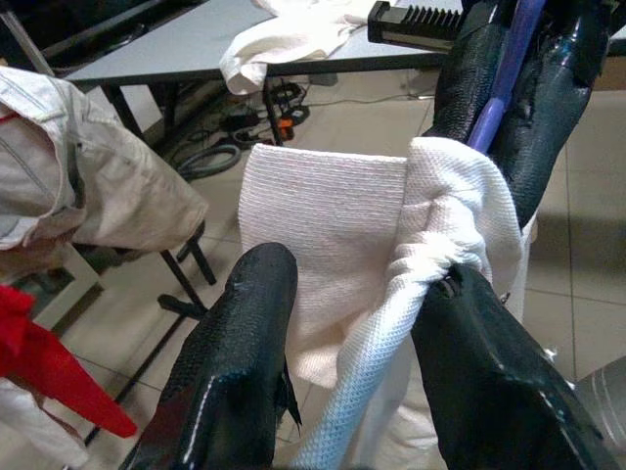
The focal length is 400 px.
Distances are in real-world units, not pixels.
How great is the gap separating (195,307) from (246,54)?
643 mm

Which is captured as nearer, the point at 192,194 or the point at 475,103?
the point at 475,103

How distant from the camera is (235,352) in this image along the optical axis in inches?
2.36

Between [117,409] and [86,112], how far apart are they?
53.1 centimetres

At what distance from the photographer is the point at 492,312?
0.066 m

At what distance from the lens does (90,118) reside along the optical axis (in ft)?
2.154

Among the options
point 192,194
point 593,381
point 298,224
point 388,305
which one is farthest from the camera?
point 192,194

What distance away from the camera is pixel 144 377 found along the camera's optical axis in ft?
3.120

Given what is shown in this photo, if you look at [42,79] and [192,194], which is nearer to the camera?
[42,79]

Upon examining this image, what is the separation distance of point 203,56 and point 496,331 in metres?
0.769

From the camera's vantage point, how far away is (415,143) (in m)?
0.083

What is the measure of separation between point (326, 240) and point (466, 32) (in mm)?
71

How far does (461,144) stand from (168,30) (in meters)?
1.006

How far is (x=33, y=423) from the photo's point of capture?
1.997 ft

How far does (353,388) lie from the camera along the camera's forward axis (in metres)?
0.067

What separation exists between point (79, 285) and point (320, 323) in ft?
3.901

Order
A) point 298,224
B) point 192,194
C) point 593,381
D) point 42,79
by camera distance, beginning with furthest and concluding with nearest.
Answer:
1. point 192,194
2. point 42,79
3. point 593,381
4. point 298,224

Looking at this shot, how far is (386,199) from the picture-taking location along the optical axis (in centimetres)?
9.2

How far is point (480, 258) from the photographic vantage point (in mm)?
81

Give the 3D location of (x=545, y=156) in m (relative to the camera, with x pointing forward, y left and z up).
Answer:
(0.087, -0.051, 0.018)

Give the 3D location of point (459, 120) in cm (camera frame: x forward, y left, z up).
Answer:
(9.0, -3.3, 2.6)

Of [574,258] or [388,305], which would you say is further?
[574,258]

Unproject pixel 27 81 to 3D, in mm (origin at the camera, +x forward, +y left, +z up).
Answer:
(598, 435, 234)
